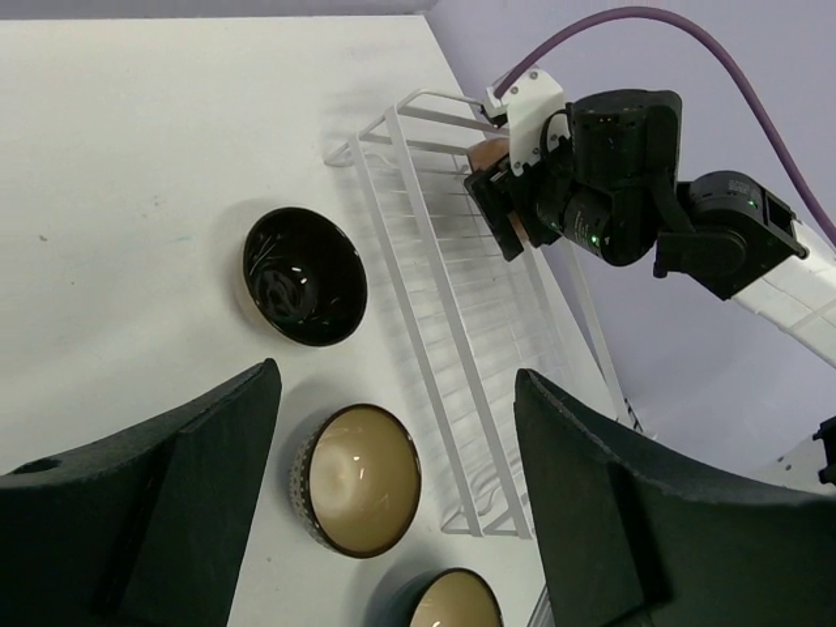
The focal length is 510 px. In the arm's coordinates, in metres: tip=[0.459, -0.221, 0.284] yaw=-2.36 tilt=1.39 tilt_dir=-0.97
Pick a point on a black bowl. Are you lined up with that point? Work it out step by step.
Black bowl: at (303, 267)
Going straight down, the gripper lands at: (123, 469)
Gap right in the picture ≈ 0.095 m
Gap up in the picture ≈ 0.177 m
Picture right, in the arm's axes = (cos(yaw), sin(yaw)) = (cos(-2.36), sin(-2.36)) = (-0.710, -0.704)
Picture up, in the arm's axes = (-sin(yaw), cos(yaw)) = (0.704, -0.710)
Move = gap right · picture right + gap up · picture up = 0.095 · (-0.710, -0.704) + 0.177 · (0.704, -0.710) = (0.057, -0.193) m
New position = tip + move = (0.459, -0.221) + (0.057, -0.193) = (0.516, -0.414) m
Distance to move = √(0.057² + (-0.193)²) = 0.201 m
Lined up (within 0.02 m)? 0.201 ≥ 0.02, so no
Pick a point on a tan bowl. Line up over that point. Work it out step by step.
Tan bowl: at (355, 473)
Going straight down, the gripper lands at: (123, 469)
Gap right in the picture ≈ 0.180 m
Gap up in the picture ≈ 0.016 m
Picture right, in the arm's axes = (cos(yaw), sin(yaw)) = (cos(-2.36), sin(-2.36)) = (-0.710, -0.704)
Picture up, in the arm's axes = (-sin(yaw), cos(yaw)) = (0.704, -0.710)
Move = gap right · picture right + gap up · picture up = 0.180 · (-0.710, -0.704) + 0.016 · (0.704, -0.710) = (-0.117, -0.138) m
New position = tip + move = (0.459, -0.221) + (-0.117, -0.138) = (0.342, -0.359) m
Distance to move = √((-0.117)² + (-0.138)²) = 0.181 m
Lined up to begin with (within 0.02 m)? 0.181 ≥ 0.02, so no
